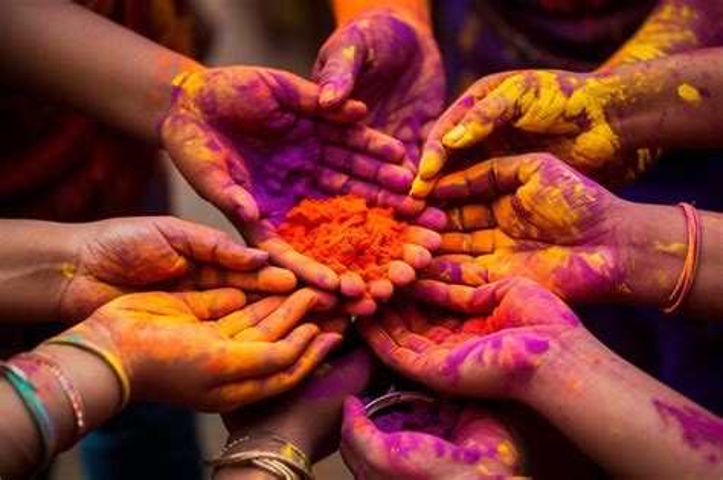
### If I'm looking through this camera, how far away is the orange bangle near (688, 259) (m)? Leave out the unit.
0.710

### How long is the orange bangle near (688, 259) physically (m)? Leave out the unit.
0.064

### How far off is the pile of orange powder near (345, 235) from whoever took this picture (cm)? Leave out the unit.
73.4

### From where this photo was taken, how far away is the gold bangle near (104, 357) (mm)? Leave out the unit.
637

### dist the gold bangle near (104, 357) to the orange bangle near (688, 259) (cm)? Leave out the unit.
35.5

